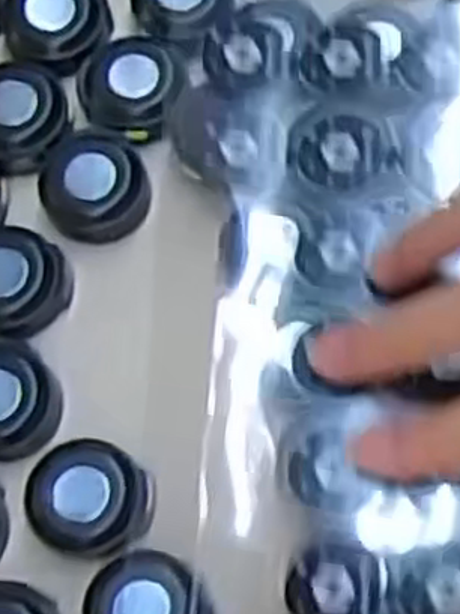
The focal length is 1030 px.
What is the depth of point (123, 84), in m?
0.284
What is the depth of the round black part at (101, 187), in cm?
28.1
